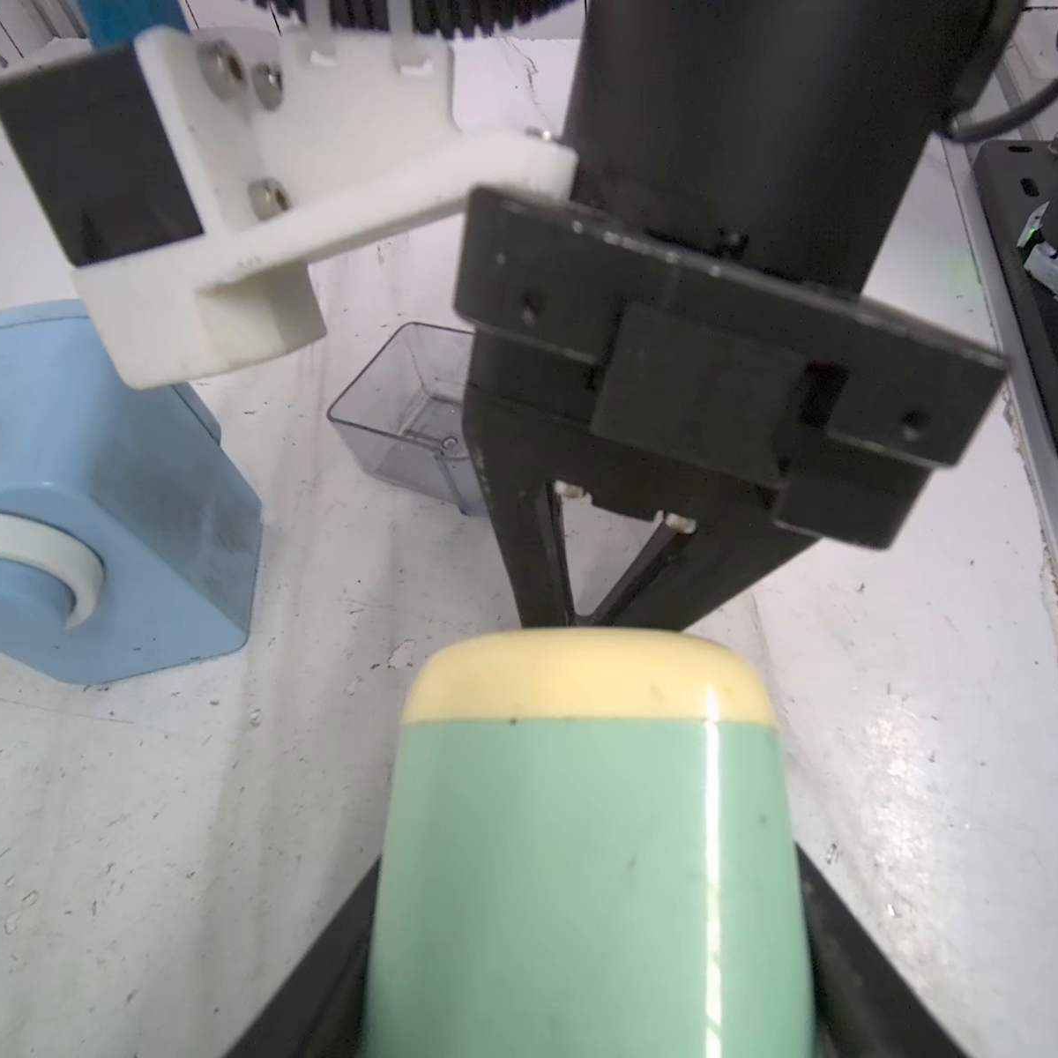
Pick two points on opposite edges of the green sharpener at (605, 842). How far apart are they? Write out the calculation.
Physical span ≈ 5.0 cm
Opposite edges: (384, 842), (793, 842)
Apparent span = 793 - 384 = 409 px
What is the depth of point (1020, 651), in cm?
16.1
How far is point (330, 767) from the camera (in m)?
0.154
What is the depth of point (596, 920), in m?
0.062
